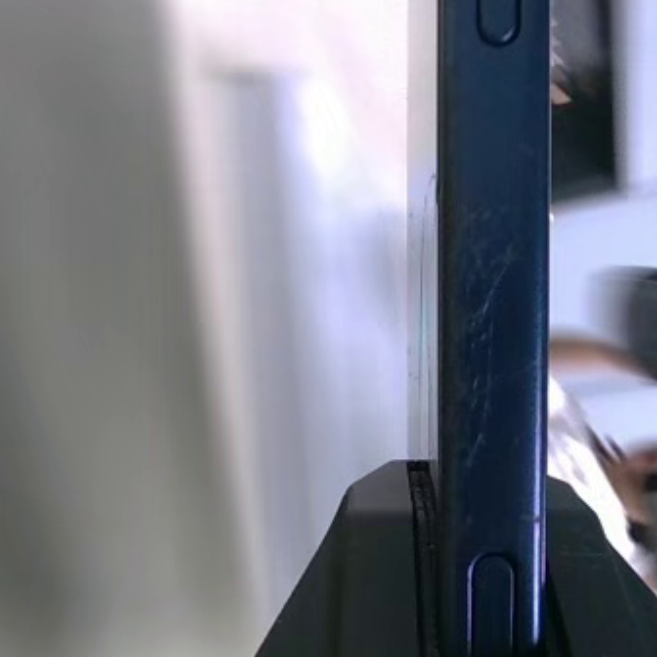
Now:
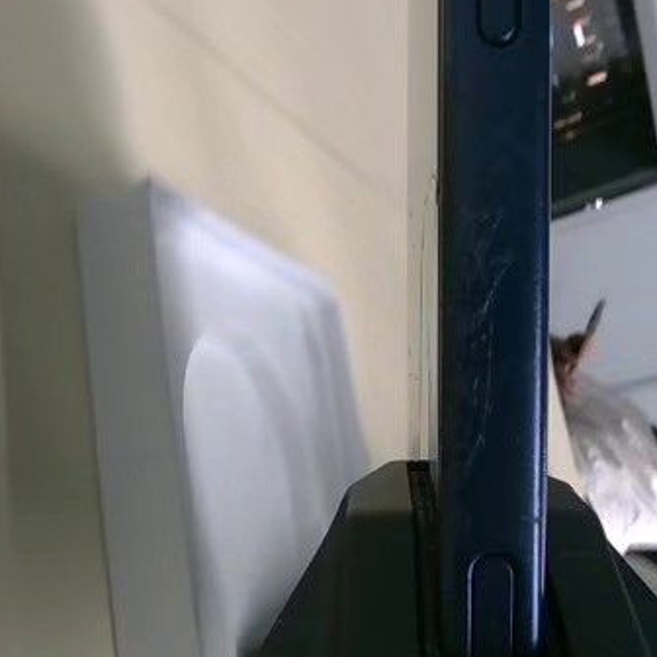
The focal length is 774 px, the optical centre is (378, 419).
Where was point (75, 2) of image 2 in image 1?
out of view
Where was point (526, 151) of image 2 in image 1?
on the gripper
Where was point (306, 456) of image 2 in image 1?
[294, 397]
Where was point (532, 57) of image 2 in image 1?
on the gripper
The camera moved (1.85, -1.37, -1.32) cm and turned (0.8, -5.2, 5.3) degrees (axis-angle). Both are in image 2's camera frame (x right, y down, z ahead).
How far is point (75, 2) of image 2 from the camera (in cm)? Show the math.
Match in image 1: out of view, so can't triangulate
Estimated depth ~ 20.0 cm
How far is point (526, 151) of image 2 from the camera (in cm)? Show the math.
Match in image 1: it moves with the camera, so can't triangulate
Estimated depth ~ 6.5 cm
